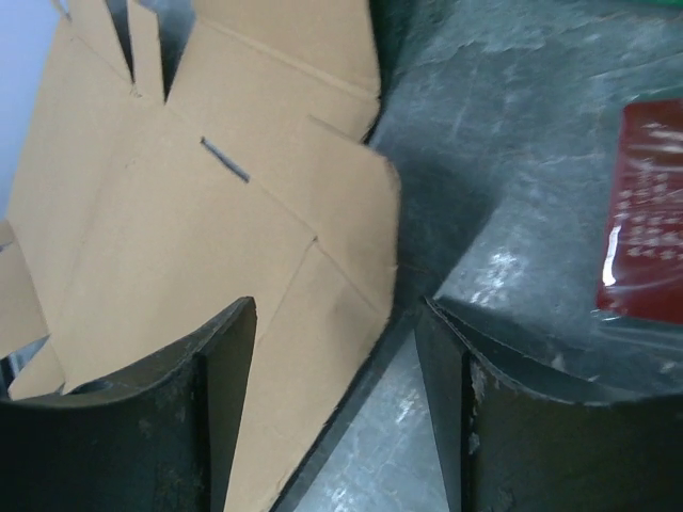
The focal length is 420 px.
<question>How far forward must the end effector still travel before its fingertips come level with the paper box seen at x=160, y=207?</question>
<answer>around 4.9 inches</answer>
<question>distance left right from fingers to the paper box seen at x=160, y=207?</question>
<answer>left by 4.6 inches</answer>
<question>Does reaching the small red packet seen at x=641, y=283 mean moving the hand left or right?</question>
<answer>right</answer>
